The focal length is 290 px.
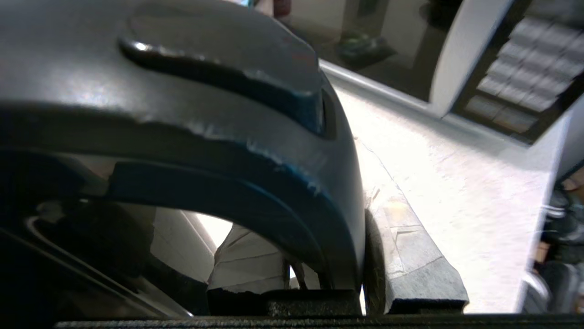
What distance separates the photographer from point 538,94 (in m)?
0.284

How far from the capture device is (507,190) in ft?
1.087

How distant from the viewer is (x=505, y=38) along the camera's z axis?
0.266m

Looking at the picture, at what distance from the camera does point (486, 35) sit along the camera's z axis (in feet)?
0.891

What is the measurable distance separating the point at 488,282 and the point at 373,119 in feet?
0.711

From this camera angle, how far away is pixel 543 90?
0.279 metres

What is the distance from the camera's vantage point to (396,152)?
354 mm

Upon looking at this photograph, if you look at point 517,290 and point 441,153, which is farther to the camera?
point 441,153

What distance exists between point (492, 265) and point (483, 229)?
3.7 centimetres

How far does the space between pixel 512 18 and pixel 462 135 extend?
0.509ft

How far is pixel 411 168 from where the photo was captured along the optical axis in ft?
1.122

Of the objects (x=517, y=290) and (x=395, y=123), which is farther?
(x=395, y=123)

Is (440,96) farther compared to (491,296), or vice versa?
(440,96)

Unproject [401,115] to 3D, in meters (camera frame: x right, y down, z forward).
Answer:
(0.144, -0.068, 0.391)

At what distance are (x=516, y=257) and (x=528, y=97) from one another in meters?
0.160

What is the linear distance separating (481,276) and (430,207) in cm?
7.8

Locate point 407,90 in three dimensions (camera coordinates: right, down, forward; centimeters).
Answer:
(15.0, -10.0, 38.5)

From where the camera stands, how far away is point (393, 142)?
0.363 metres

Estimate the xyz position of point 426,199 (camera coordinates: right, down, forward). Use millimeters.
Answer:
(145, 36, 318)

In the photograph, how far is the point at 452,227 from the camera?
302mm

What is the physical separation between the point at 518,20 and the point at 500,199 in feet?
0.597
